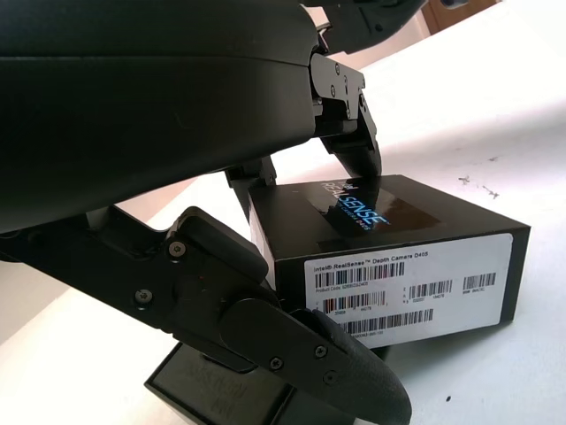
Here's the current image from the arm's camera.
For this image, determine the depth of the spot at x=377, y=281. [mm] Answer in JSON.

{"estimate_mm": 114}

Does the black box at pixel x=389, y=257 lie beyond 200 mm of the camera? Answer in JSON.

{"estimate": false}

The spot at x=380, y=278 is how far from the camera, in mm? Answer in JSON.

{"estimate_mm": 114}

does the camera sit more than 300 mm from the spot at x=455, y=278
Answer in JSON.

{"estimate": false}

